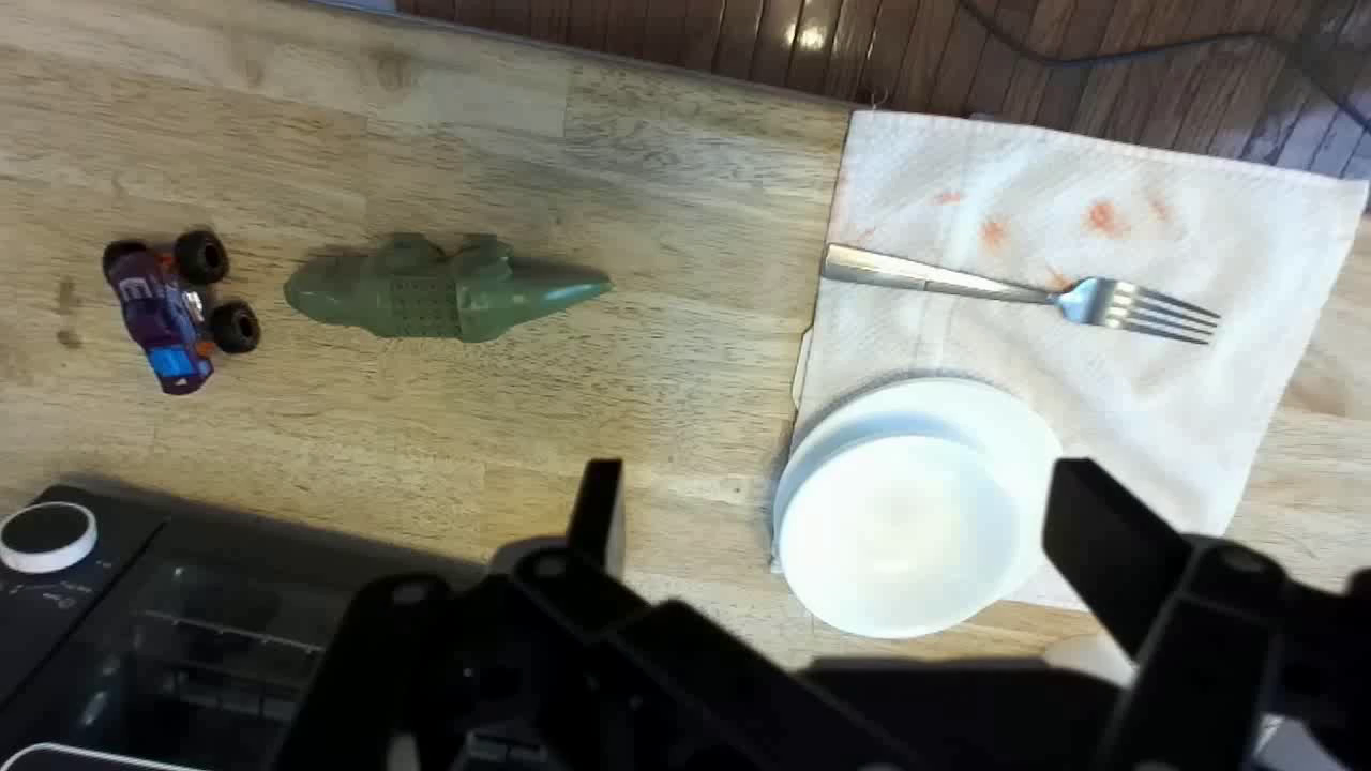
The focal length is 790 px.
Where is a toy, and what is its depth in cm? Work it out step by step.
Pixel: (407, 292)
Edges: (285, 285), (607, 290)
Size in pixels = √((607 − 285)² + (290 − 285)²) = 322 px
Real size ≈ 16.1 cm
Depth = focal length × real size / size in pixels = 790 × 16.1 / 322 = 39.5 cm
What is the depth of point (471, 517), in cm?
50.2
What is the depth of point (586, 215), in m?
0.415
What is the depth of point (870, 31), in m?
0.405
